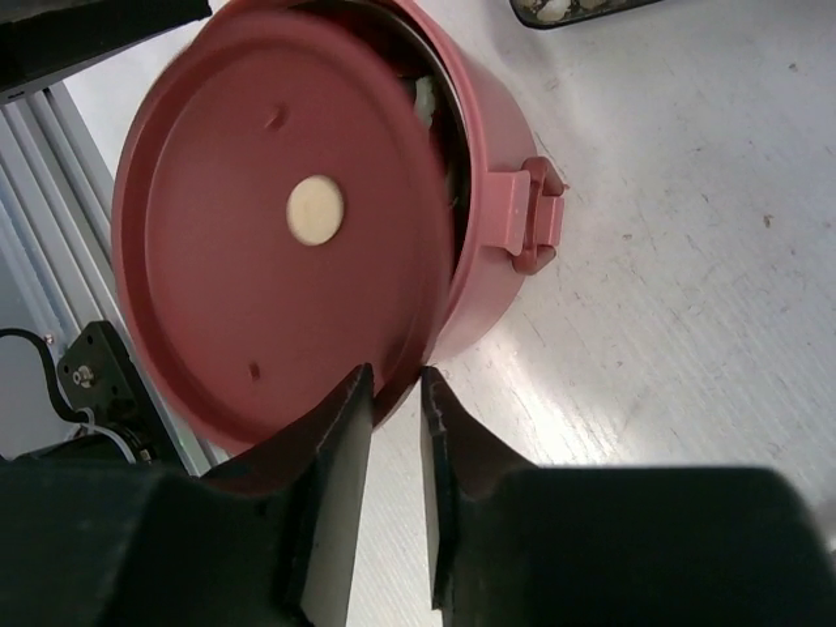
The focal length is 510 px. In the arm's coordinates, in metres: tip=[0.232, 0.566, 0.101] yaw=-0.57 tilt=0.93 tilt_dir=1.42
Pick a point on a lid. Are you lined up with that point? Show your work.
Lid: at (282, 229)
Where the gripper would land if lowered vertically: (400, 376)
Gap right in the picture ~ -0.047 m
Gap up in the picture ~ 0.045 m
Picture right, in the arm's axes = (cos(yaw), sin(yaw)) = (cos(-0.57), sin(-0.57)) = (0.842, -0.540)
Picture up, in the arm's axes = (-sin(yaw), cos(yaw)) = (0.540, 0.842)
Move = gap right * picture right + gap up * picture up = -0.047 * (0.842, -0.540) + 0.045 * (0.540, 0.842) = (-0.015, 0.063) m
New position = tip + move = (0.232, 0.566) + (-0.015, 0.063) = (0.217, 0.629) m
Length of the move = sqrt((-0.015)**2 + 0.063**2) = 0.065 m
Lined up (within 0.02 m)? 0.065 >= 0.02, so no
